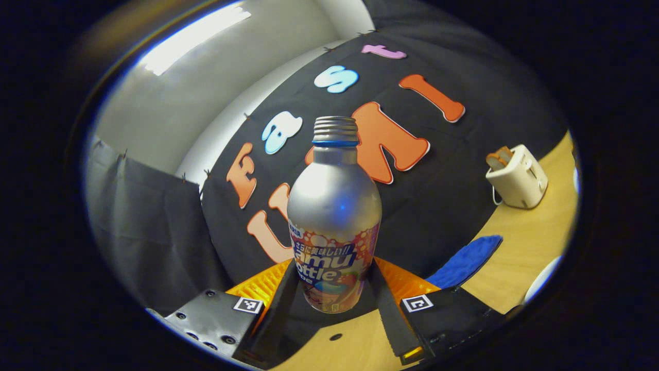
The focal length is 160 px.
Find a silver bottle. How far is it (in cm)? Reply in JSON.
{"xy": [335, 204], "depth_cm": 8.1}
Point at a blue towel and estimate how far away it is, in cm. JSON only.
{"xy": [454, 273], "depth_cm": 28.5}
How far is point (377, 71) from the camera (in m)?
0.562
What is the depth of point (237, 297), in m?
0.062
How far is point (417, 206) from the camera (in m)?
0.445
